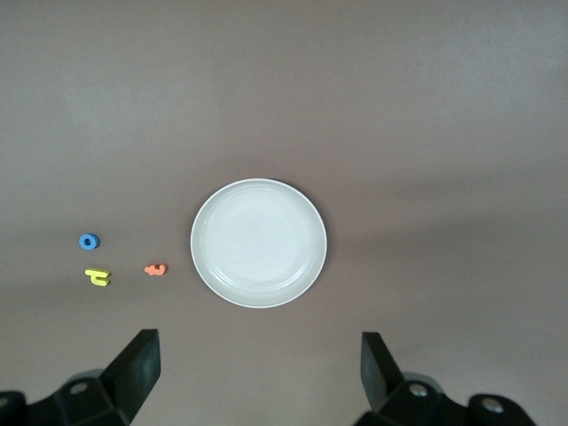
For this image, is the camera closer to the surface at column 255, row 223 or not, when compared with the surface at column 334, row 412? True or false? true
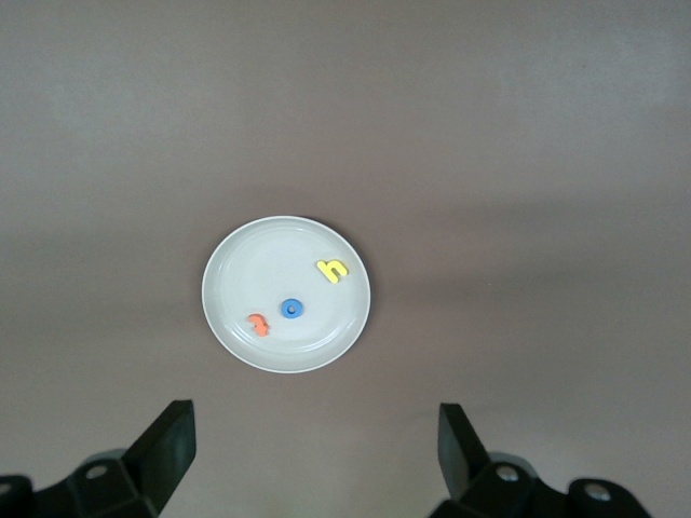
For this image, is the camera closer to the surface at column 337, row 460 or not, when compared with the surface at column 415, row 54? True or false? false
